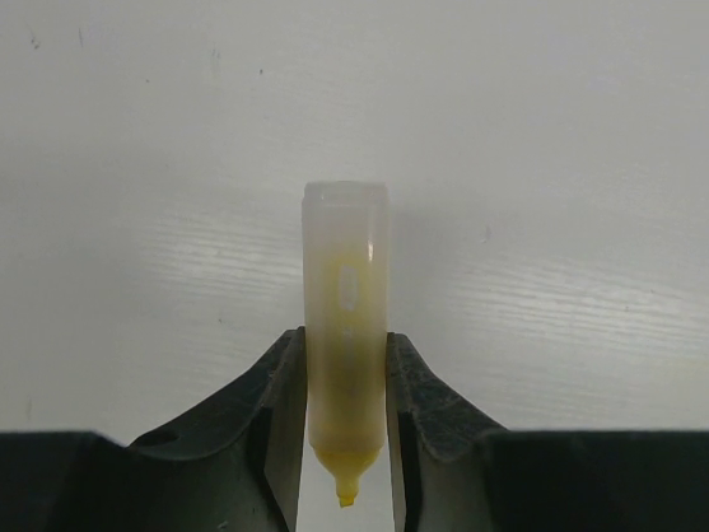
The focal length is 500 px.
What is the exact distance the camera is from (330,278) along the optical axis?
0.132 m

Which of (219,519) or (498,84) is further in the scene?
(498,84)

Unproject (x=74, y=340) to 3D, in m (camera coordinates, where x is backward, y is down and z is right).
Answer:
(-0.216, 0.032, -0.121)

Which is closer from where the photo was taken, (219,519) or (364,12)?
(219,519)

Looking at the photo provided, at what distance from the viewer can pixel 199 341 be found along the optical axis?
0.710 feet

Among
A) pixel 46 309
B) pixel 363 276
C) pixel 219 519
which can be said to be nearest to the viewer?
pixel 219 519

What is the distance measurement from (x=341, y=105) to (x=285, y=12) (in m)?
0.046

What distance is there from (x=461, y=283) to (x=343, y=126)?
85mm

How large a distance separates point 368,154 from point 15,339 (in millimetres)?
172

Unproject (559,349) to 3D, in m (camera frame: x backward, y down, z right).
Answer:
(-0.219, 0.037, 0.092)

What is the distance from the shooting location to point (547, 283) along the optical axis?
0.718 ft

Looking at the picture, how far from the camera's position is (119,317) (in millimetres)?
216

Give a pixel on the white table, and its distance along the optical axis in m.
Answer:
(593, 164), 0.219 m

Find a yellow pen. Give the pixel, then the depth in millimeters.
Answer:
(346, 304), 133 millimeters

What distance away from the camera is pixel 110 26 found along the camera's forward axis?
216mm

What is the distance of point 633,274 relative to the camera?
219mm

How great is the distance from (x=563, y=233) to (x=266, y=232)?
130 millimetres

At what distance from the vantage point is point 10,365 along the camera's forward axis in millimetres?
216

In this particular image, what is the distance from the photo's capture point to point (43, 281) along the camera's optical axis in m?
0.216
